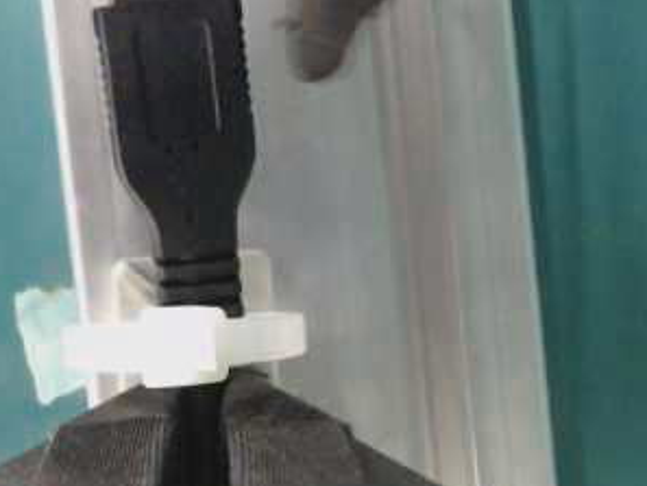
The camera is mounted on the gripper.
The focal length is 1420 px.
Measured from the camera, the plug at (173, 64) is 15.4 cm away.
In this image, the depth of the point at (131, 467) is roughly 11.1 cm.
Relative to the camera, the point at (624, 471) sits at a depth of 21.6 cm.
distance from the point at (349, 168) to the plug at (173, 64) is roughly 4.1 cm
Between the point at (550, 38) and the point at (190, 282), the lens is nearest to the point at (190, 282).
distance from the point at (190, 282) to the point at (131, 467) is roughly 4.7 cm
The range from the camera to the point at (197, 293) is 15.6 cm.
